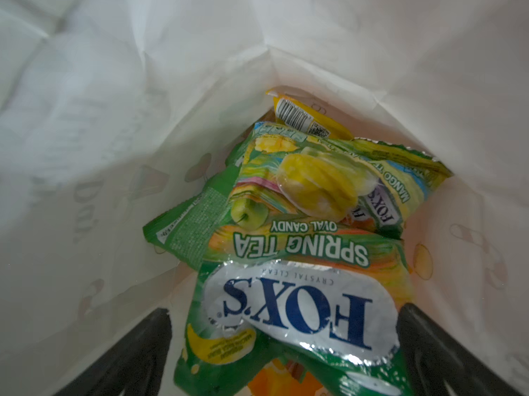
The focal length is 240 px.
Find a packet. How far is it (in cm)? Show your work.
Location: (303, 289)
Edge pixels: (203, 257), (412, 294)
Size in pixels = √((412 - 203)² + (294 - 257)²) = 212 px
Real size ≈ 10.2 cm
Depth = focal length · real size / size in pixels = 240 · 10.2 / 212 = 11.5 cm
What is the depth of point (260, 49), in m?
0.112
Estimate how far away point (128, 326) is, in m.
0.167
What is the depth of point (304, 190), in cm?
12.9
